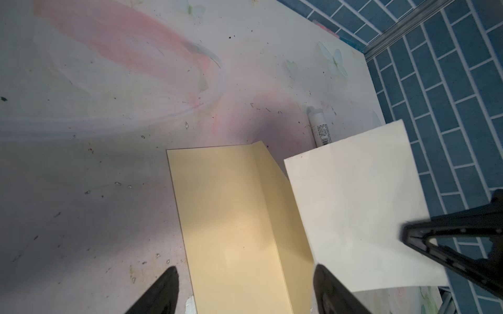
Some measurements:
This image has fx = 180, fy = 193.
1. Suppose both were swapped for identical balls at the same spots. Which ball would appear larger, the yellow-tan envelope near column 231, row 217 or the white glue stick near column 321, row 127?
the yellow-tan envelope
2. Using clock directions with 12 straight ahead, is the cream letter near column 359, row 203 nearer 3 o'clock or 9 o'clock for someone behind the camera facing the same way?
3 o'clock
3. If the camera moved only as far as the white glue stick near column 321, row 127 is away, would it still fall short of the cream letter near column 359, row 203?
no
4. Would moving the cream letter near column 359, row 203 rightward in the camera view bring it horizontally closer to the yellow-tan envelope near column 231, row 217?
no
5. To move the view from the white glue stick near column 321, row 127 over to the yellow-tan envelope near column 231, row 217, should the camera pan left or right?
left
